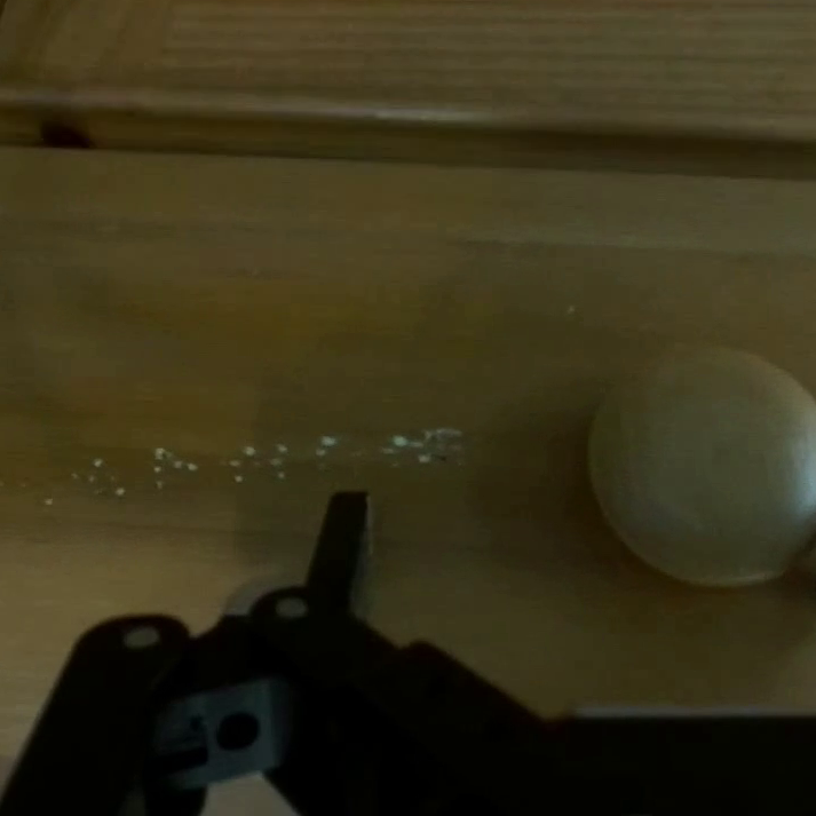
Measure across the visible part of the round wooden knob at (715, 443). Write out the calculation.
Physical size ≈ 4.4 cm
Edges: (715, 350), (715, 587)
Apparent size = 587 − 350 = 237 px
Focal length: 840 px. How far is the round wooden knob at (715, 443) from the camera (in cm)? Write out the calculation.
Depth = focal length × physical size / apparent size = 840 × 4.4 / 237 = 15.6 cm
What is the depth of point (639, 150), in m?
0.221
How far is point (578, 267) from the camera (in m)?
0.194
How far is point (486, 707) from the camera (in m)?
0.088
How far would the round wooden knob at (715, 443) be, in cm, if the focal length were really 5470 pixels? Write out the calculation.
Depth = focal length × physical size / apparent size = 5470 × 4.4 / 237 = 101.6 cm
